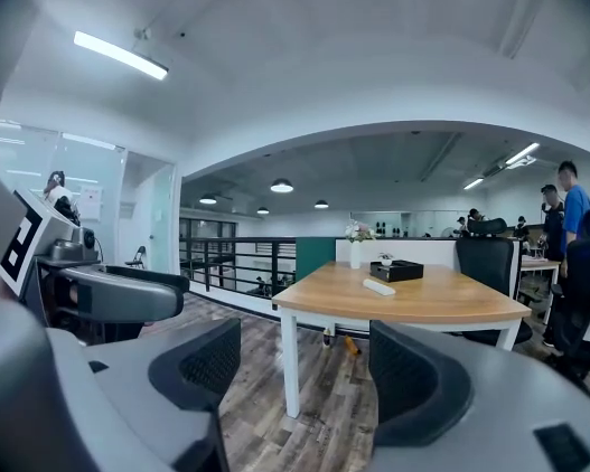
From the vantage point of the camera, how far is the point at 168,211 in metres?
2.610

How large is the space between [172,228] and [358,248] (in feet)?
9.791

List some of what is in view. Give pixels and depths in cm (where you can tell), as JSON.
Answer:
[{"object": "black box", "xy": [396, 272], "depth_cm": 80.4}, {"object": "glasses case", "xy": [378, 288]}]

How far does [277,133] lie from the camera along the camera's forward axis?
6.301 feet

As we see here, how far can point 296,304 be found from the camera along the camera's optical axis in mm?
613

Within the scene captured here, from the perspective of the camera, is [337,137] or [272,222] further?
[272,222]

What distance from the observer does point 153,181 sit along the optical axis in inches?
116.03

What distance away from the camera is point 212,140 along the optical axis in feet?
8.128

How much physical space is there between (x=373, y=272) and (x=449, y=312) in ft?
1.809

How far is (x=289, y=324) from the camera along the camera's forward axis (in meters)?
0.644

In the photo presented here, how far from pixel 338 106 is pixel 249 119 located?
1.289 m

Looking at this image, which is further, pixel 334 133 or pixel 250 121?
pixel 250 121

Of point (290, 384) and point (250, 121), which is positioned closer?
point (290, 384)

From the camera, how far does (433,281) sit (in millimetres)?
746

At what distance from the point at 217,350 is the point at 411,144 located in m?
4.831

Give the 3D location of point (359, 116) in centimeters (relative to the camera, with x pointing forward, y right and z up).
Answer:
(149.3, 66.5, 125.6)

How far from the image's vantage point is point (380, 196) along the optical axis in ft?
16.840

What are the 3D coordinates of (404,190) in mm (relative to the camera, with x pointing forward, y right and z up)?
(4813, 3556, 1498)
